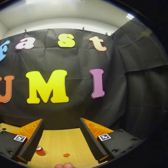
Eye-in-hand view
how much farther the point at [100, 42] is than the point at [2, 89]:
0.559 metres
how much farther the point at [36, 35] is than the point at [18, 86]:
0.133 metres
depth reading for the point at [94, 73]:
0.716 metres
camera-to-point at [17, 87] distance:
0.435 metres
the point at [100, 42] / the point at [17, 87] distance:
1.184 metres
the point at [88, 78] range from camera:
0.688 metres
